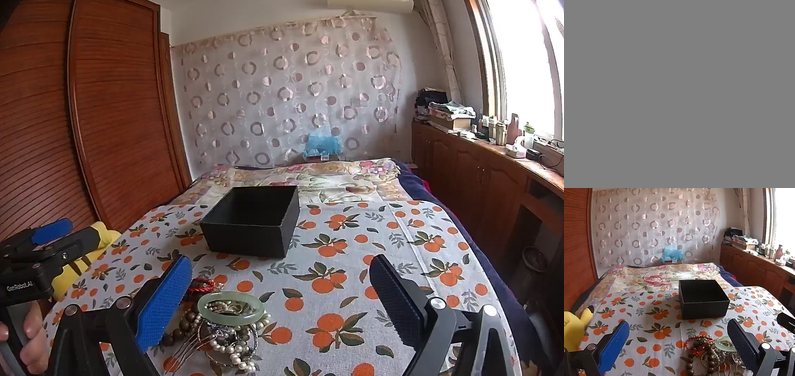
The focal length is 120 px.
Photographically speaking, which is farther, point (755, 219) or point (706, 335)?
point (755, 219)

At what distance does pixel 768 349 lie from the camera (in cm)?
5.3

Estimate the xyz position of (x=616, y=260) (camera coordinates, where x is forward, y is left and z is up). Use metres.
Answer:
(1.970, 1.142, 0.404)

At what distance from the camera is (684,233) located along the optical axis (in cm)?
205.9

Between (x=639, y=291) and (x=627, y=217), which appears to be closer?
(x=639, y=291)

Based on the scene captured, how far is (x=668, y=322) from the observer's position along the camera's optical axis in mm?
303

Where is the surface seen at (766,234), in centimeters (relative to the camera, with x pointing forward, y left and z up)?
(152.3, -144.1, 80.0)

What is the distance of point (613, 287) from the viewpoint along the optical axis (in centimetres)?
96.8

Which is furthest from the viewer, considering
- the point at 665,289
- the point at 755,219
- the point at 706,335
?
the point at 755,219

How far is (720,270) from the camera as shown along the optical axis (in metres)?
1.46

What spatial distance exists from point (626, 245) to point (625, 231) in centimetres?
25.1

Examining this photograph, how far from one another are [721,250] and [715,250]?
119mm

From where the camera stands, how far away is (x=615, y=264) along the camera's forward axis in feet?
6.54

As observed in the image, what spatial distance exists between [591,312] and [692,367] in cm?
65.4

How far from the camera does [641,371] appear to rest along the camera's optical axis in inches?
6.97

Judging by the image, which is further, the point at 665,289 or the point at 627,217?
the point at 627,217

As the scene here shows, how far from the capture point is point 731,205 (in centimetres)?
193.8

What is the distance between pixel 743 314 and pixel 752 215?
7.261 ft

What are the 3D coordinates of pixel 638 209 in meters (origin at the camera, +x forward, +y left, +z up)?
(1.706, 0.675, 1.221)

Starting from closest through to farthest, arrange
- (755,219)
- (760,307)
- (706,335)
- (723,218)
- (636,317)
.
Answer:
(706,335)
(636,317)
(760,307)
(755,219)
(723,218)

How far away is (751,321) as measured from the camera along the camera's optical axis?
29.9 centimetres

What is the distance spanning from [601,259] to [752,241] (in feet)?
8.51

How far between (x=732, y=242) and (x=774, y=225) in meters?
0.89
